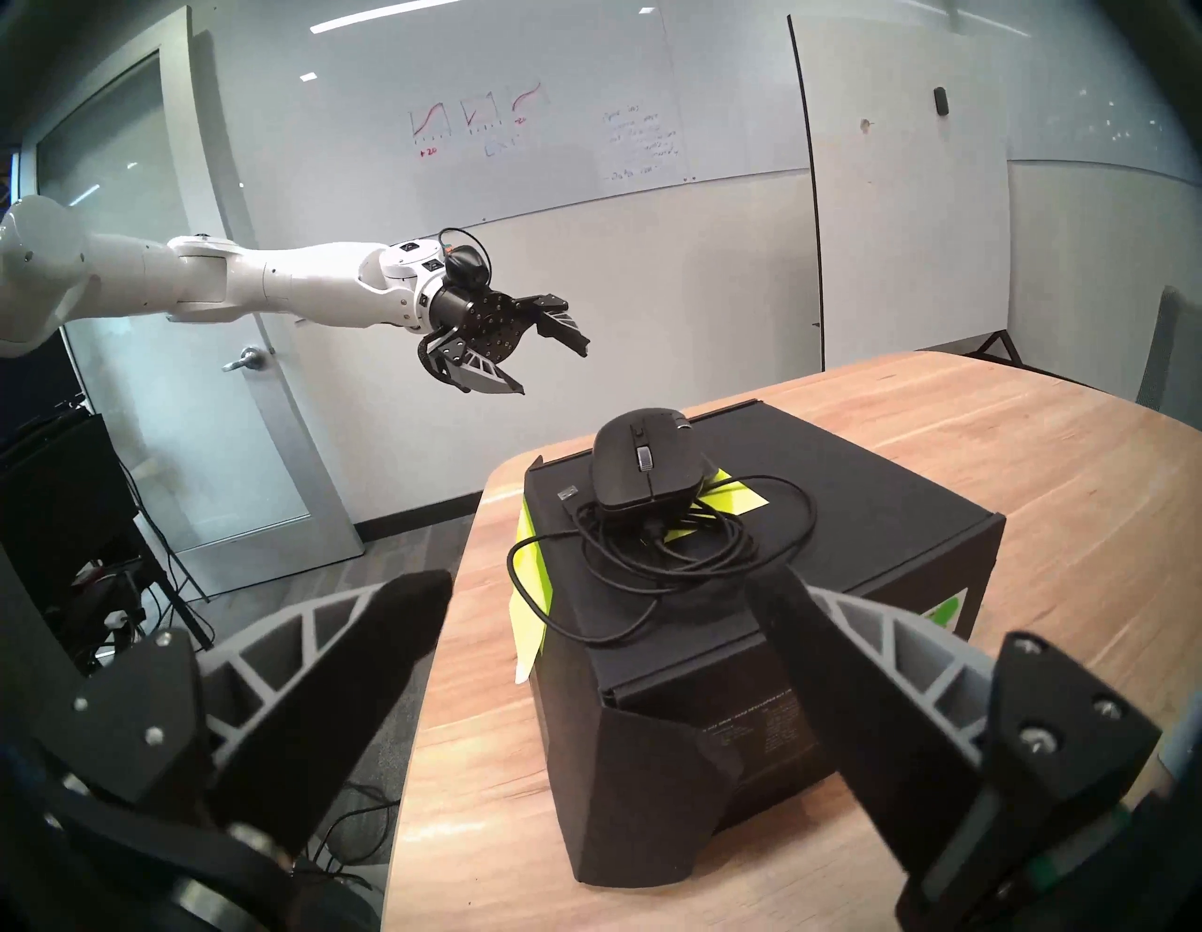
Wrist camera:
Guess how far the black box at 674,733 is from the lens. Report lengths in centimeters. around 15.7 cm
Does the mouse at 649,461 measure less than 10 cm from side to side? yes
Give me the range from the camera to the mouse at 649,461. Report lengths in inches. around 9.3 in
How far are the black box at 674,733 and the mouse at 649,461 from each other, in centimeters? around 12.6 cm
